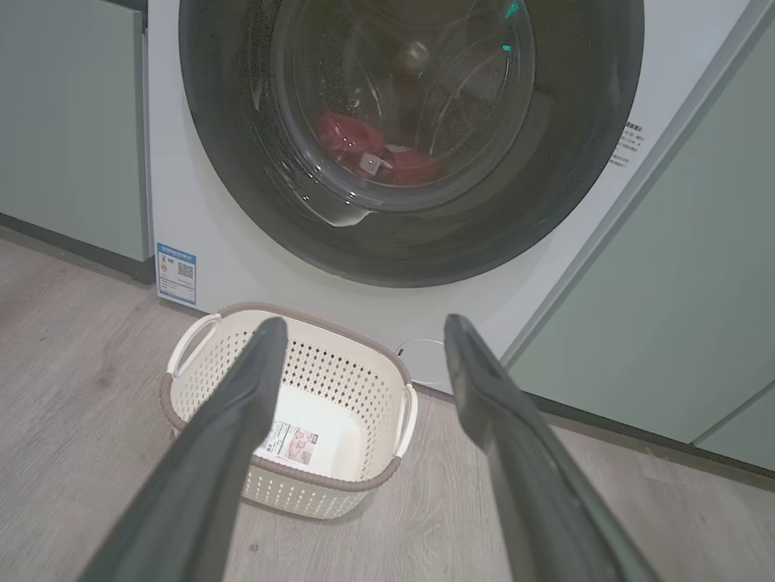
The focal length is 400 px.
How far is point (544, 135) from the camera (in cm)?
44.7
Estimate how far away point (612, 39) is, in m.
0.38
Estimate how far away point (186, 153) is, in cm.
55.3
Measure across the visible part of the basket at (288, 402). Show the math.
Real span ≈ 26.4 cm
Opposite edges: (253, 499), (319, 320)
Apparent span = √((319 - 253)² + (499 - 320)²) = 191 px
